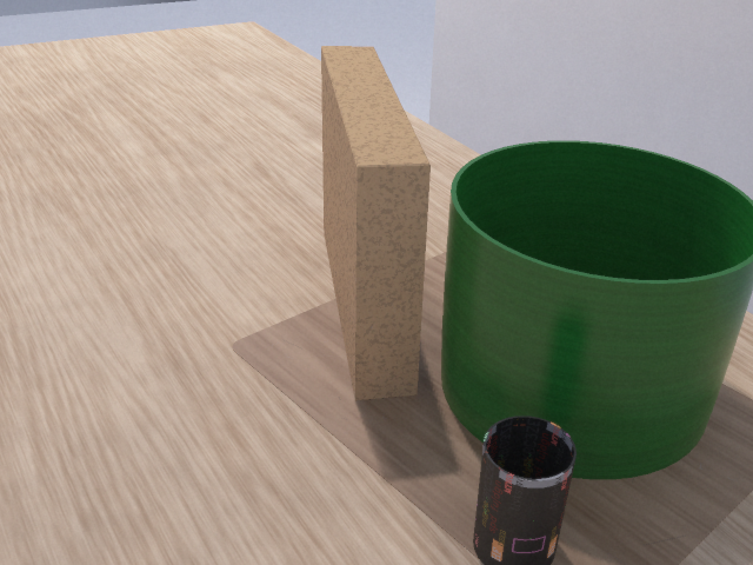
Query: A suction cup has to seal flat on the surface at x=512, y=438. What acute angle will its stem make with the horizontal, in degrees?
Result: 0
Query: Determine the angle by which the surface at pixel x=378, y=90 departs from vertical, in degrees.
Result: 90
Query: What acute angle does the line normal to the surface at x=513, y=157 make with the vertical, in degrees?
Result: 90
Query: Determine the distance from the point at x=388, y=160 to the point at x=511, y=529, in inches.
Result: 8
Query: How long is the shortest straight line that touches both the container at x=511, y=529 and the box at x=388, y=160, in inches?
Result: 4
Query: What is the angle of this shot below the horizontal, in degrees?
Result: 32
